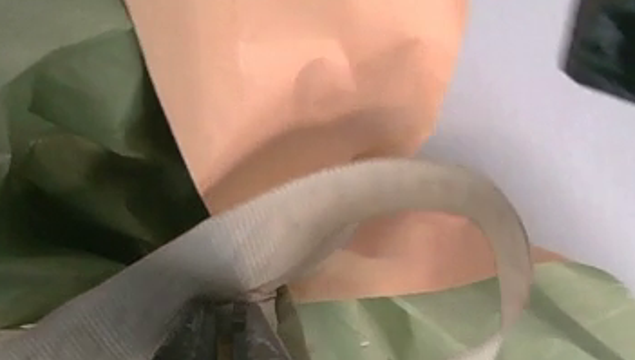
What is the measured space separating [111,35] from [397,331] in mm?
101

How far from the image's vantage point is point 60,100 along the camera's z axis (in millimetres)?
112

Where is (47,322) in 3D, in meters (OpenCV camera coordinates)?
(-0.045, 0.023, 0.123)

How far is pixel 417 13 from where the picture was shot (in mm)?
137

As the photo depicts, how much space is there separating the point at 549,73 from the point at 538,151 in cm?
2.3

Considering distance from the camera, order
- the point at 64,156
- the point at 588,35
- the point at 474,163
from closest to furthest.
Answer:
the point at 588,35, the point at 64,156, the point at 474,163

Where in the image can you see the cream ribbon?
(364, 208)

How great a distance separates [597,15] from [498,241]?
8.2 centimetres

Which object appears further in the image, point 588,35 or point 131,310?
point 131,310

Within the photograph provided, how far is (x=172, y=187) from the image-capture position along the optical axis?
134 millimetres

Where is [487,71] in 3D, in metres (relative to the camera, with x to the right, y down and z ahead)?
(0.048, -0.031, 0.232)

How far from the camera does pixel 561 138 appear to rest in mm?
245

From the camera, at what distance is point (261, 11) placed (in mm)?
119

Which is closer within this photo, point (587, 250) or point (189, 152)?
point (189, 152)

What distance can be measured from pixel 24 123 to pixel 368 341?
0.317ft

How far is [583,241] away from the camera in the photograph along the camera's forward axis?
0.826ft

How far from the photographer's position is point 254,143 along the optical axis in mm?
128

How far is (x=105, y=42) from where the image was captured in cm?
11.0
